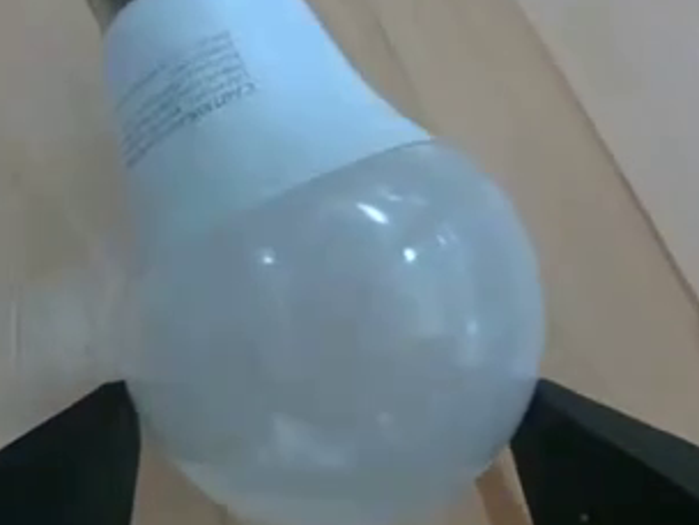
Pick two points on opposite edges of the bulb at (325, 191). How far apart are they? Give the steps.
Physical size ≈ 4.9 cm
Edge pixels: (131, 219), (480, 169)
Apparent size = sqrt((480 - 131)^2 + (219 - 169)^2) = 353 px
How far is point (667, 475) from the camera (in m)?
0.077
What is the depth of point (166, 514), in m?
0.142
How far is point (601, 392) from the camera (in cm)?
14.1
